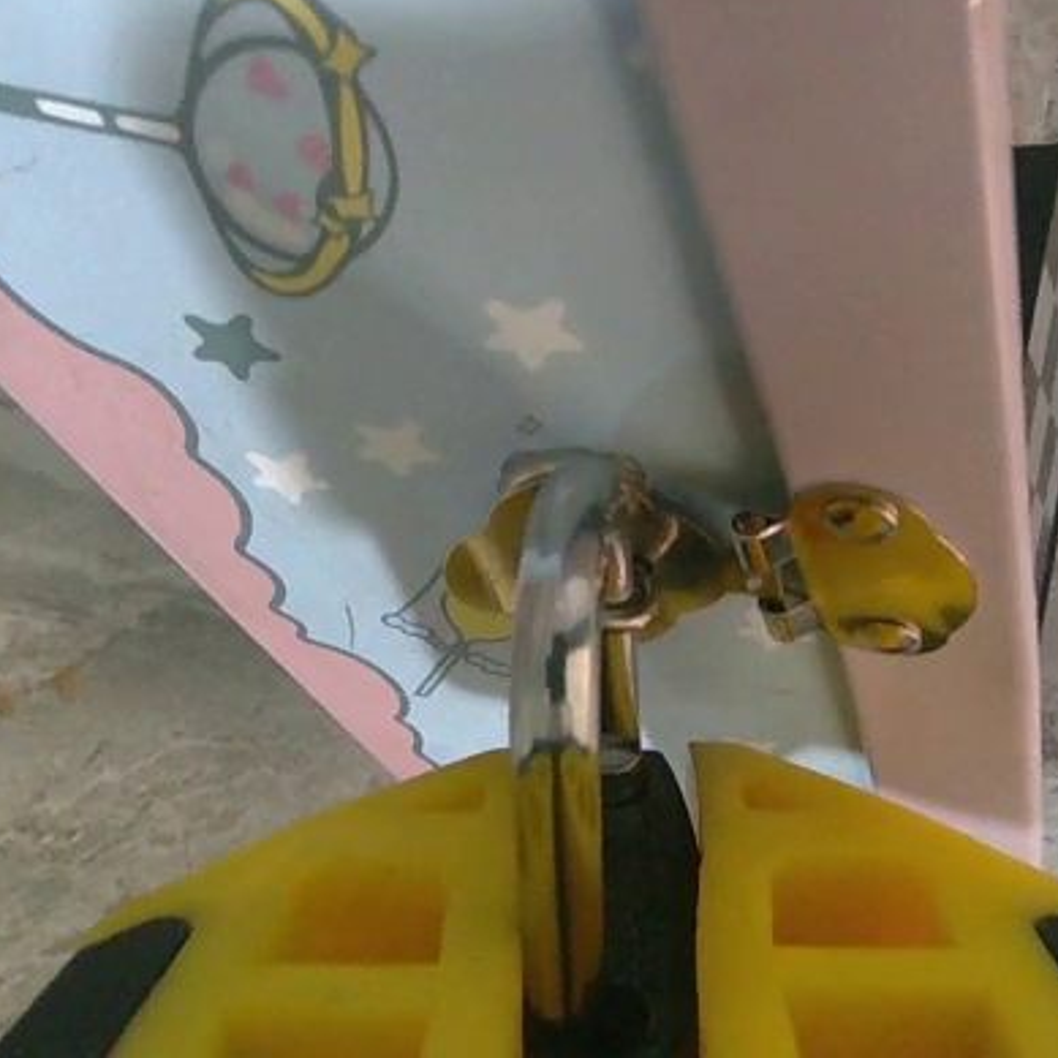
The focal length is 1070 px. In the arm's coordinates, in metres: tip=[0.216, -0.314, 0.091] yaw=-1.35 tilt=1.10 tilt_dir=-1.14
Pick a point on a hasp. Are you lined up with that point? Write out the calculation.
Hasp: at (863, 569)
Where the gripper would land if it went straight down: (31, 617)
Gap right in the picture: about 0.007 m
Gap up in the picture: about 0.023 m
Picture right, in the arm's axes = (cos(yaw), sin(yaw)) = (cos(-1.35), sin(-1.35)) = (0.219, -0.976)
Picture up, in the arm's axes = (-sin(yaw), cos(yaw)) = (0.976, 0.219)
Move = gap right * picture right + gap up * picture up = 0.007 * (0.219, -0.976) + 0.023 * (0.976, 0.219) = (0.024, -0.002) m
New position = tip + move = (0.216, -0.314) + (0.024, -0.002) = (0.240, -0.316) m
Distance to move = sqrt(0.024^2 + (-0.002)^2) = 0.024 m
Lined up (within 0.02 m)? 0.024 >= 0.02, so no
